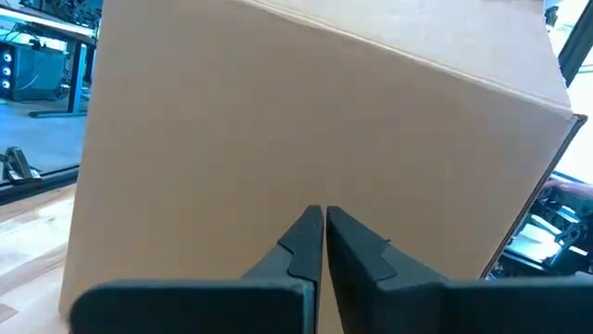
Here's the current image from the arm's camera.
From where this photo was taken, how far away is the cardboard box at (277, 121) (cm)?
14.4 cm.
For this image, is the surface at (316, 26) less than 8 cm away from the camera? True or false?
False.
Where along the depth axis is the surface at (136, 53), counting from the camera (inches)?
5.7 in.
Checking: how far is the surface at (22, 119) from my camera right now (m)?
2.309 m.
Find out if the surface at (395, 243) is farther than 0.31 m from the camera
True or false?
False.
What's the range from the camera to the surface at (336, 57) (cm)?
13.3 cm.
